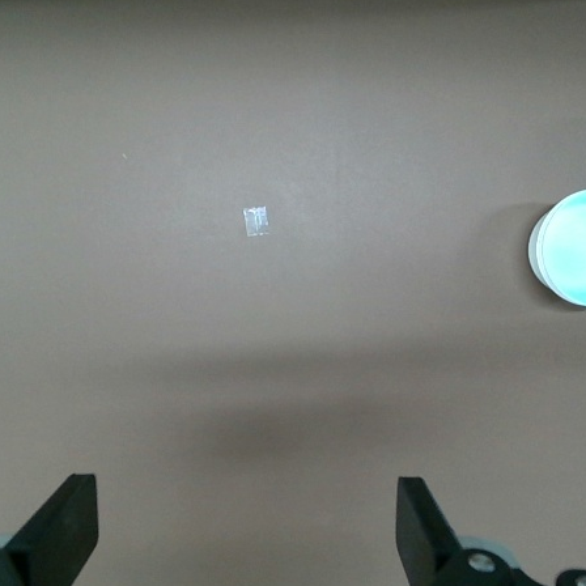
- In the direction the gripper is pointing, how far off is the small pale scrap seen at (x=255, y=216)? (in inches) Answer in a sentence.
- Moving straight along its axis, the tool tip reaches the level of the small pale scrap seen at (x=255, y=216) after 15.7 in.
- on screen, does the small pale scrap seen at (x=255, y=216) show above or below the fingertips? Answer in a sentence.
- In the 2D image, the small pale scrap seen at (x=255, y=216) is above the fingertips.
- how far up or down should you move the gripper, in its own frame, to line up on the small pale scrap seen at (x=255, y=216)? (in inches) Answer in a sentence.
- The up/down offset of the small pale scrap seen at (x=255, y=216) from the tool axis, in the gripper's own frame, is 4.4 in up.
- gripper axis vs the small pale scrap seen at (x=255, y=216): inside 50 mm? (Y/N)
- N.
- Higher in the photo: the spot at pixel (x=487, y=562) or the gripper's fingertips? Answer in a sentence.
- The gripper's fingertips are higher in the photo.
